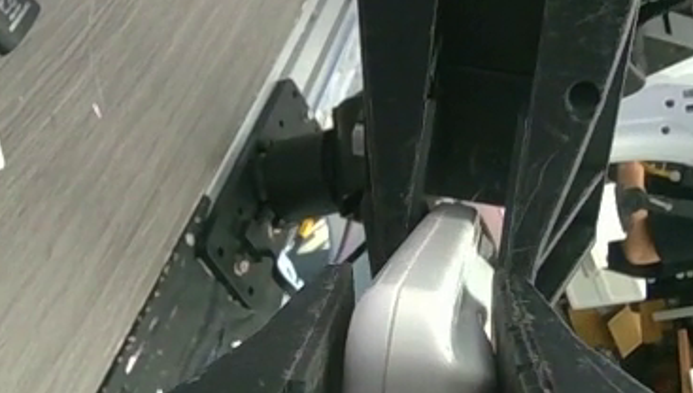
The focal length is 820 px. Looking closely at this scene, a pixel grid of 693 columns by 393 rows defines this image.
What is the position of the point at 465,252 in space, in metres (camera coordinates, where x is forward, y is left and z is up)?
(0.141, -0.021, -0.010)

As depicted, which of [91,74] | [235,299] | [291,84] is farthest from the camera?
[291,84]

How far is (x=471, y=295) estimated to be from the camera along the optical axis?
129 millimetres

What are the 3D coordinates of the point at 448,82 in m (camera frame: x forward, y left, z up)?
(0.221, -0.028, 0.031)

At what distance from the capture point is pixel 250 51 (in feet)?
2.152

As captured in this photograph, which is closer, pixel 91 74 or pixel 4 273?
pixel 4 273

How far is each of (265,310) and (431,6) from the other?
0.426m

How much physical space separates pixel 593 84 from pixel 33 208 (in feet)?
1.101

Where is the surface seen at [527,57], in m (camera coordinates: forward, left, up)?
(0.211, -0.048, 0.037)

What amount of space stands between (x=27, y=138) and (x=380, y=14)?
0.301 meters

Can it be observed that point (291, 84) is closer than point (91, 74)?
No

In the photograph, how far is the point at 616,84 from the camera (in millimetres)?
194

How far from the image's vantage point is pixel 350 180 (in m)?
0.575

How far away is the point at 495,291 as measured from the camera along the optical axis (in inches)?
4.82

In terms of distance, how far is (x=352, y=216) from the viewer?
1.902 feet

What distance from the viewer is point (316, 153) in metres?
0.591

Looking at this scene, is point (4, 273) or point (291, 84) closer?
point (4, 273)

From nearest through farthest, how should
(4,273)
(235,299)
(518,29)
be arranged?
1. (518,29)
2. (4,273)
3. (235,299)

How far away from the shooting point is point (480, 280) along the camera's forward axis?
0.137 metres

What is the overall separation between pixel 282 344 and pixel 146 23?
480mm

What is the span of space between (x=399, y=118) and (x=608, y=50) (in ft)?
0.175

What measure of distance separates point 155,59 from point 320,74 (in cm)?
22.1

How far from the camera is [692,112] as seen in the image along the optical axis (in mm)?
515
